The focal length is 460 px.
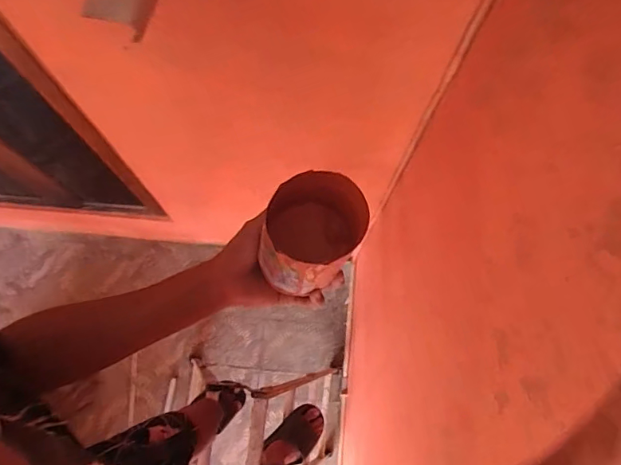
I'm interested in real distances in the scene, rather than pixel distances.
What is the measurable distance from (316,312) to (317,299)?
197.5 centimetres

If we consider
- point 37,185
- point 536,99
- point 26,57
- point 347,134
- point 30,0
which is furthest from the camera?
point 37,185

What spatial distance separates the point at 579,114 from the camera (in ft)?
1.657

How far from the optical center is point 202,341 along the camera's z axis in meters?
2.394

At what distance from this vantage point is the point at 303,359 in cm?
238.9

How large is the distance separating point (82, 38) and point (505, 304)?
100.5cm

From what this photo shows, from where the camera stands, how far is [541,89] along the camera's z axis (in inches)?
23.45

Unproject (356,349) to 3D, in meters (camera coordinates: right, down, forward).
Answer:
(0.227, 0.578, 2.270)

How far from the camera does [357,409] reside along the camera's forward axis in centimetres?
224.5

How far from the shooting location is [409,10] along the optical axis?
34.93 inches

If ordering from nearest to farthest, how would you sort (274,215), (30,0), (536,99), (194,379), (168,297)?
(274,215) → (168,297) → (536,99) → (30,0) → (194,379)

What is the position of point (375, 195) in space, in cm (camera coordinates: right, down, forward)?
(22.7, -13.0, 162.4)

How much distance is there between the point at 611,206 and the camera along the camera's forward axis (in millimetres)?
444

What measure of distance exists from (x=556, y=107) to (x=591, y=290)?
22.3 cm

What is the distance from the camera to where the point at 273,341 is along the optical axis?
240.0cm

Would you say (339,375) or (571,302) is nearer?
(571,302)

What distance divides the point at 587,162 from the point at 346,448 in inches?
81.09

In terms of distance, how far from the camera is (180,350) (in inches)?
92.95

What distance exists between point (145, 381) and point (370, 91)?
1865 mm

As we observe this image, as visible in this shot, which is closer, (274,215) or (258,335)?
(274,215)

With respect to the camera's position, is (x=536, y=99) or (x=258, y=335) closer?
(x=536, y=99)

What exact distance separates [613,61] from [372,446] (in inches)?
80.55

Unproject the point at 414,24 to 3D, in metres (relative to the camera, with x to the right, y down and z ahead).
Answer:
(0.208, -0.415, 0.920)
